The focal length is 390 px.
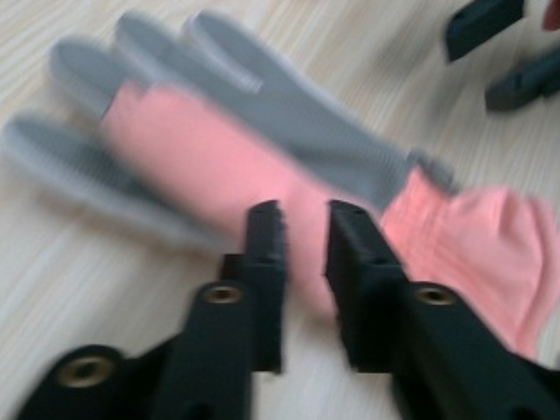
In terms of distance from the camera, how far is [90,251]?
0.154 metres

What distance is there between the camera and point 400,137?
213 millimetres

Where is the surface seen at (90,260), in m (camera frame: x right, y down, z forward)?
(-0.075, 0.020, 0.152)

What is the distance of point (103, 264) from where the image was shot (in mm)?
153

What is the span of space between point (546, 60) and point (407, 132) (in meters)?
0.069

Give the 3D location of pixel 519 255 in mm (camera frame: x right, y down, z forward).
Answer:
(87, 16, 143)

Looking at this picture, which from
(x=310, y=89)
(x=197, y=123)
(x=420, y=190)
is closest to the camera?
(x=197, y=123)

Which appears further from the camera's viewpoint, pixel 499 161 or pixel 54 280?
pixel 499 161

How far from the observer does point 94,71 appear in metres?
0.165

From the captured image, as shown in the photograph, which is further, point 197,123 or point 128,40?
point 128,40

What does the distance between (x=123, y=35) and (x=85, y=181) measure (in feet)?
0.241

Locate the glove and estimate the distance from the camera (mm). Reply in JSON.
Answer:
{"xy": [249, 155], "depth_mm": 133}

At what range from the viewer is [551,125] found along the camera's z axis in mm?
243

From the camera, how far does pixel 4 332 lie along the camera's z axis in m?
0.136

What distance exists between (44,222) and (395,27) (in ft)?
0.739

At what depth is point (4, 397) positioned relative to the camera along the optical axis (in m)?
0.129

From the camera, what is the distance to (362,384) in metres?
0.158
